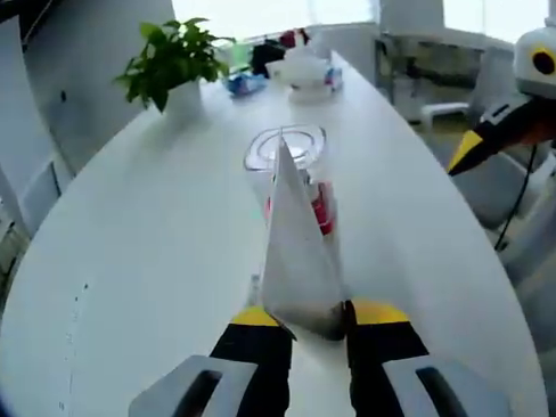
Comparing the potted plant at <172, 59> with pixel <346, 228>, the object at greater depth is the potted plant at <172, 59>.
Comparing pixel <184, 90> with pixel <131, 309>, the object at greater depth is pixel <184, 90>.
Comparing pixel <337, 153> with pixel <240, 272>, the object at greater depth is pixel <337, 153>.
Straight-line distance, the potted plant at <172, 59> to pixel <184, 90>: 11 cm.
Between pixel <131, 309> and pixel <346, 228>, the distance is 30 cm.
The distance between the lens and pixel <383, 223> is 27 cm.
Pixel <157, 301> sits 26 cm from the camera.
